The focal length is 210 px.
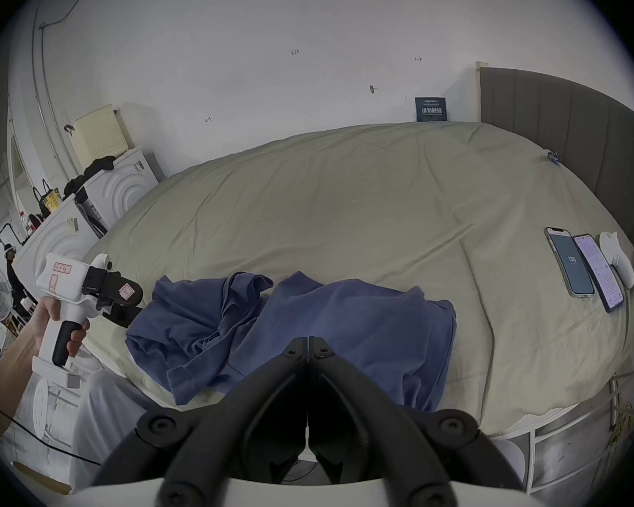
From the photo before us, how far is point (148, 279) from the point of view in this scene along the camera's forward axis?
373mm

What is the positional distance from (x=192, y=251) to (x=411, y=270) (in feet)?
1.360

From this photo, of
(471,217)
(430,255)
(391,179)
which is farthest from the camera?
(391,179)

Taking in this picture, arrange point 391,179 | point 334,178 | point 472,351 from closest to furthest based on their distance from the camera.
point 472,351, point 391,179, point 334,178

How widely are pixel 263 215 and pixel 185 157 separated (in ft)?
4.330

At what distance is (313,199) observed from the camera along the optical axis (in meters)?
0.429

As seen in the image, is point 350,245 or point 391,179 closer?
point 350,245

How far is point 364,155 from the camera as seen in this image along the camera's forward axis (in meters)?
0.557

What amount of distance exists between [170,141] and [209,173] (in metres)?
0.755

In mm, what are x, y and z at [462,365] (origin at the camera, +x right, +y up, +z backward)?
(146, -112, -160)

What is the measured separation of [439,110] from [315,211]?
3.447 feet

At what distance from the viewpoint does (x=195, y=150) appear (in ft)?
3.940

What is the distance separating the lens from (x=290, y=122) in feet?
3.383

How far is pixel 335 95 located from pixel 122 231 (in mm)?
1233

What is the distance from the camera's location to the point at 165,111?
0.983 m

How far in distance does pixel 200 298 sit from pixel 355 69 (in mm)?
1170

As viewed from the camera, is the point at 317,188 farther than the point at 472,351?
Yes

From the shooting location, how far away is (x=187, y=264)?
0.373 metres

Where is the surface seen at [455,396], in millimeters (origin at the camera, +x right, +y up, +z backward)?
(132, -135, -142)

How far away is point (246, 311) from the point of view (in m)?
0.243

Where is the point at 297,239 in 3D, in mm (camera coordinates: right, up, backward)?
(-32, 22, -345)

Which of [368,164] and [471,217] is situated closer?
[471,217]

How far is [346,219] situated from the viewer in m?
0.354
